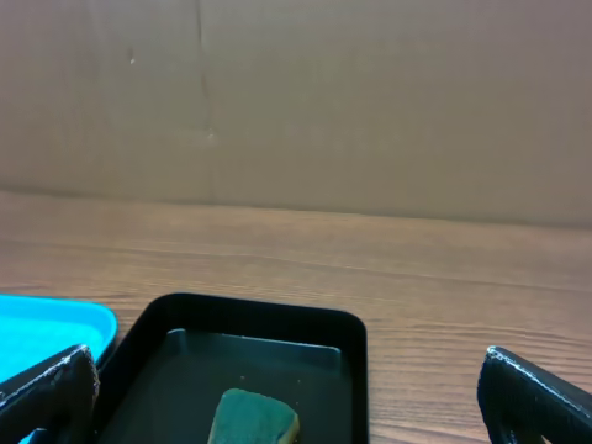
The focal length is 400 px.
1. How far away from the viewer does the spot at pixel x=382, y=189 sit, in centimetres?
Roughly 60.9 centimetres
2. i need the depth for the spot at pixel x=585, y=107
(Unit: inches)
Roughly 20.8 inches
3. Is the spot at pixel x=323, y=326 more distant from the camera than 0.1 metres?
Yes
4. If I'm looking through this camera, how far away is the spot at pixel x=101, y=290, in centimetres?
Roughly 42.6 centimetres
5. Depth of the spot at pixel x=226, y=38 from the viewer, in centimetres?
Roughly 52.8 centimetres
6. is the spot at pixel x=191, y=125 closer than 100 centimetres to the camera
Yes
